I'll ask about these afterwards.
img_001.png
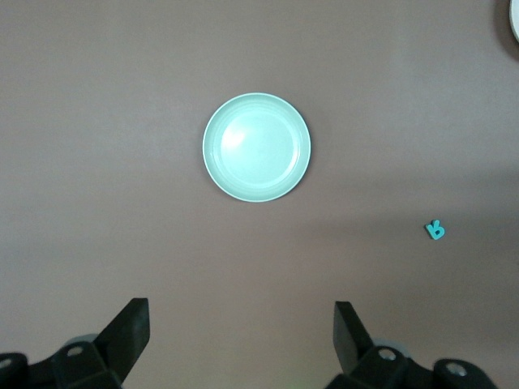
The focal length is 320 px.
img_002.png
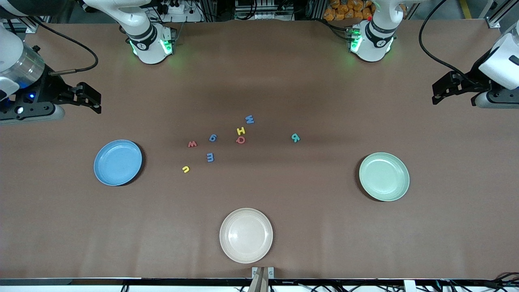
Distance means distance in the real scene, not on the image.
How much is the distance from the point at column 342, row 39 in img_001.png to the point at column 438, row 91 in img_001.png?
20.2 centimetres
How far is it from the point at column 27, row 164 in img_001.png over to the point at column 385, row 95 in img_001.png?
71.3 centimetres
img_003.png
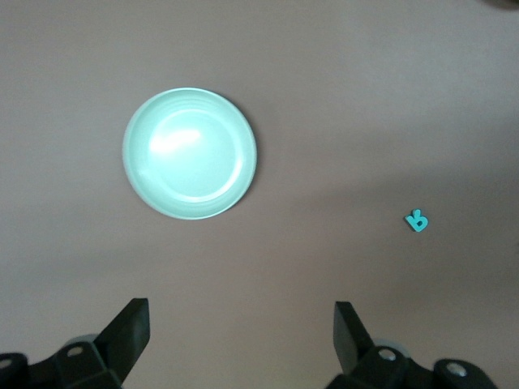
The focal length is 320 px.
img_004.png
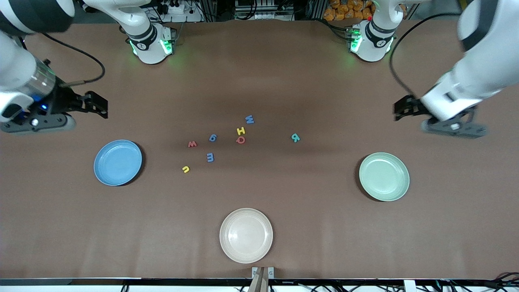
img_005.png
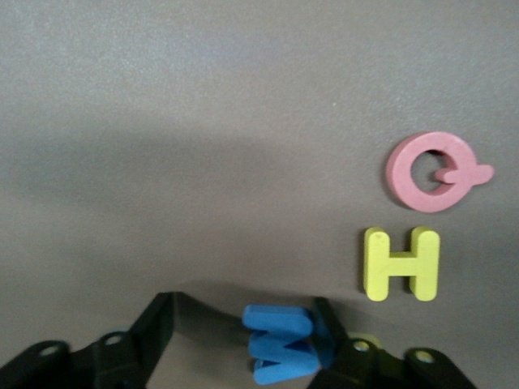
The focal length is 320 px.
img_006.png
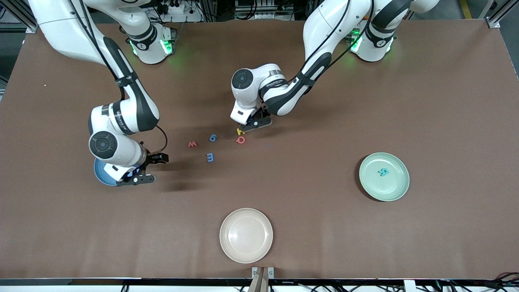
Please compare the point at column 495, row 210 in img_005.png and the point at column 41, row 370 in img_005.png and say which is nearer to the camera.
the point at column 41, row 370 in img_005.png
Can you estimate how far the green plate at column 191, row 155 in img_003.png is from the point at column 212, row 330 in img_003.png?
31.5 centimetres
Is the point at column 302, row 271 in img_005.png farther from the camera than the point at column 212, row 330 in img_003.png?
no
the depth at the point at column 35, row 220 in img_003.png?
52.3 centimetres
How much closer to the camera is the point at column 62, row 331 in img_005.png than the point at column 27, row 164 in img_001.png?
46.6 centimetres
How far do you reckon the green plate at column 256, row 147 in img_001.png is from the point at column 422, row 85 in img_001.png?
32.8 centimetres
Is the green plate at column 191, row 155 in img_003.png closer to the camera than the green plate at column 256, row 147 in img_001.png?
yes
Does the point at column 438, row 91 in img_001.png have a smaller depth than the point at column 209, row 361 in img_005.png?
no
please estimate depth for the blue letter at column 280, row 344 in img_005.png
13.8 centimetres
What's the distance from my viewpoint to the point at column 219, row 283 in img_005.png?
14.5 centimetres
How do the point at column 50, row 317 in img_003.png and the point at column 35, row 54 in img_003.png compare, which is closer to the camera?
the point at column 35, row 54 in img_003.png
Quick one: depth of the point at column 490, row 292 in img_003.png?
55.5 centimetres
